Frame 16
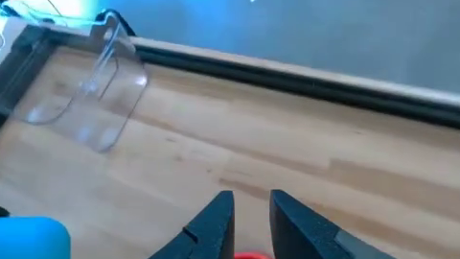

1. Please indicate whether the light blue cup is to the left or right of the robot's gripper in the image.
left
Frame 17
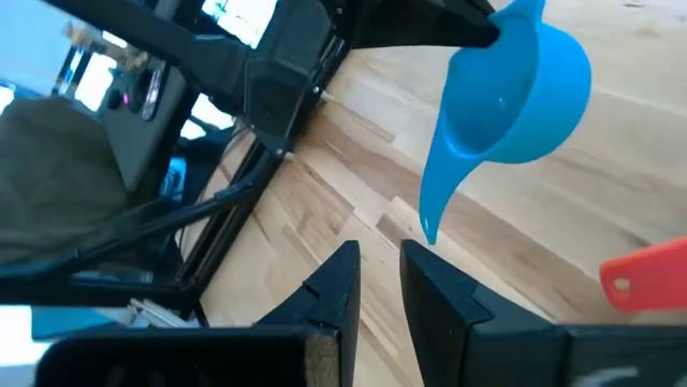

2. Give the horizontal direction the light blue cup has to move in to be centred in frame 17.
left
